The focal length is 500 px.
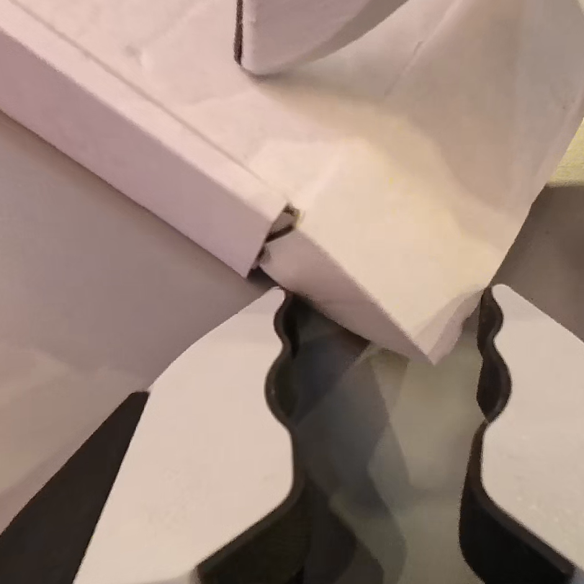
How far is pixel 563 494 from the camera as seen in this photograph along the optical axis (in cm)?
6.3

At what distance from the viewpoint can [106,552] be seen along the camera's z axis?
0.068 m

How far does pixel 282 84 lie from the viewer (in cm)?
10.5

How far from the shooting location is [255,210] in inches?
3.85

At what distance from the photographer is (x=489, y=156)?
119 mm

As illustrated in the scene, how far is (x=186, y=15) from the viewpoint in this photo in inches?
4.07

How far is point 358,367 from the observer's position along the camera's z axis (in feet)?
0.491

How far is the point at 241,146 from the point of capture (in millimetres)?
100

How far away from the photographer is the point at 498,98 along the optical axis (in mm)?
120
